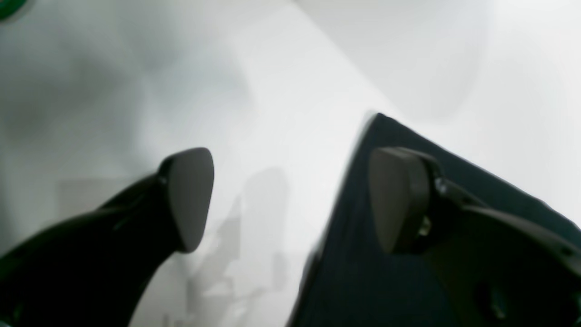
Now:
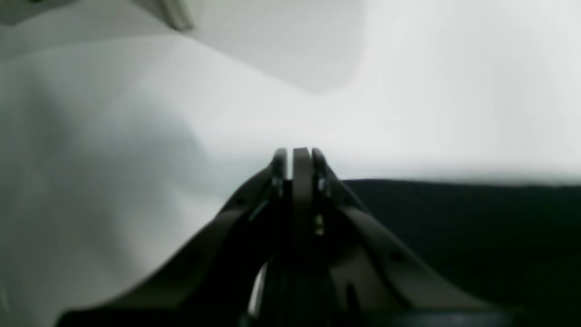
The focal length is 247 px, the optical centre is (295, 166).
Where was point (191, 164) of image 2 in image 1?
[254, 159]
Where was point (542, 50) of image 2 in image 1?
out of view
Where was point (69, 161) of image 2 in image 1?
[114, 110]
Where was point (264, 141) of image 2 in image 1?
[337, 158]
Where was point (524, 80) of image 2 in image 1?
out of view
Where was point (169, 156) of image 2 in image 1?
[232, 142]
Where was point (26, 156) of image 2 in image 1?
[61, 85]
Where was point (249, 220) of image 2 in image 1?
on the gripper
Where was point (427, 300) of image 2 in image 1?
on the gripper
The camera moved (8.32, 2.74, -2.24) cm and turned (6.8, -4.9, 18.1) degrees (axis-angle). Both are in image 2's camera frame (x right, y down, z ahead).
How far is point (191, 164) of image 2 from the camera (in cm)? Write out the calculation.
In image 1: (254, 159)
Lens distortion: small
Corrected for the turn = (254, 159) rotated by (-6.8, 4.9, -18.1) degrees = (279, 198)
Shift in x = 279 - 191 = 88 px
Pixels from centre = 279 - 295 = -16 px
Depth = (focal length * move right - pixels from centre * move ahead) / shift = (247 * 8.32 - (-16) * (-2.24)) / 88 = (2055.04 - 35.84) / 88 = 2019.2 / 88 = 22.9 cm
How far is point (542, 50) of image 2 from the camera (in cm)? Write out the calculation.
In image 1: out of view, so can't triangulate
Depth by eye ~ 25.5 cm
